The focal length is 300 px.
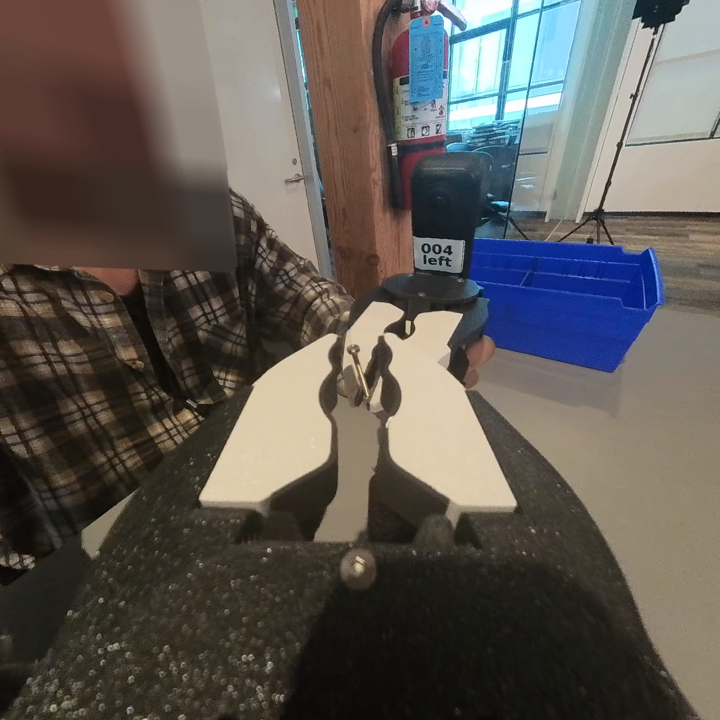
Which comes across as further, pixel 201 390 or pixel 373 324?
pixel 201 390

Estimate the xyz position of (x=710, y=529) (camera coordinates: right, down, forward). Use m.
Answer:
(0.269, 0.130, 0.232)

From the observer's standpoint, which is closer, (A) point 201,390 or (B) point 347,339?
(B) point 347,339

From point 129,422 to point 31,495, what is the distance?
11.7cm

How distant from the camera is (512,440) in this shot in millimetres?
78

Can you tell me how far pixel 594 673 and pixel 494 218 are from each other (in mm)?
2883

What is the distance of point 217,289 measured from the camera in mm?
423

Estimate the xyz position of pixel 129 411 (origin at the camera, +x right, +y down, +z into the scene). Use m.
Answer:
(-0.279, 0.063, 0.365)

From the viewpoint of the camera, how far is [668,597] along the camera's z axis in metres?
0.20

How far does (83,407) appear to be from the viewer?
1.071 feet

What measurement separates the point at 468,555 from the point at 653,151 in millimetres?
4991

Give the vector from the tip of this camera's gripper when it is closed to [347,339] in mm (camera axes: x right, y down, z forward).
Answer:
(-8, -3, 34)

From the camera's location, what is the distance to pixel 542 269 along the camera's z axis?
533 millimetres

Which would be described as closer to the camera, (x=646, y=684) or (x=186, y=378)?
(x=646, y=684)

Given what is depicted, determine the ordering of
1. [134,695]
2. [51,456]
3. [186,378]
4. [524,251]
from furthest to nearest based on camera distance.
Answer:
[524,251]
[186,378]
[51,456]
[134,695]

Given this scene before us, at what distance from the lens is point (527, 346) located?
0.42m

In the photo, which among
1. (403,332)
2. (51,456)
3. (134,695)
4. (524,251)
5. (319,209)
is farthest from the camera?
(319,209)

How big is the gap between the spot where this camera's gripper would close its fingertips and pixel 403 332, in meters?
0.06

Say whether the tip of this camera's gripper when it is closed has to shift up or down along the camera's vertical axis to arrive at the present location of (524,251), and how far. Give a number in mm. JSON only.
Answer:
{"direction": "up", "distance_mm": 184}

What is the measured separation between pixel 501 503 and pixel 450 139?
4.55 meters

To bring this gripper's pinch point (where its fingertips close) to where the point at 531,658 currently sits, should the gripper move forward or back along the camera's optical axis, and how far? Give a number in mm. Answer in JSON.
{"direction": "back", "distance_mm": 103}

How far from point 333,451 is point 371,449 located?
264mm

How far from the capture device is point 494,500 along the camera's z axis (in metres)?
0.06

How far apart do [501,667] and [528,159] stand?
16.048 feet

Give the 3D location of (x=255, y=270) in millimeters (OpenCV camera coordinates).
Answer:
(-161, -138, 464)

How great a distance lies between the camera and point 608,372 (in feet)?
1.27

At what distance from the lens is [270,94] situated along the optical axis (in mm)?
1836
